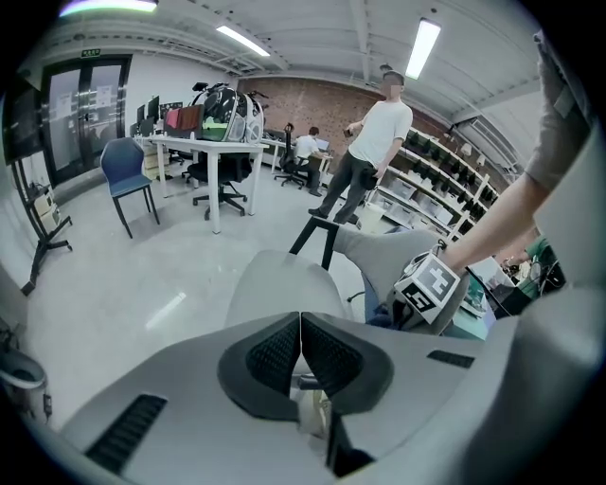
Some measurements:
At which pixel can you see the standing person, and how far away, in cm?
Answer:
(374,142), 107.2 cm
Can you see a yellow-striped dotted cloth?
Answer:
No
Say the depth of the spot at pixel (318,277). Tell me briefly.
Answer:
Seen from the camera, the spot at pixel (318,277) lies at a depth of 55.7 cm.
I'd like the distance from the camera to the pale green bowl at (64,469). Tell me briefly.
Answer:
This photo doesn't show any pale green bowl.
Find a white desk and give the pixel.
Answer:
(204,146)
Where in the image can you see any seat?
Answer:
(284,284)
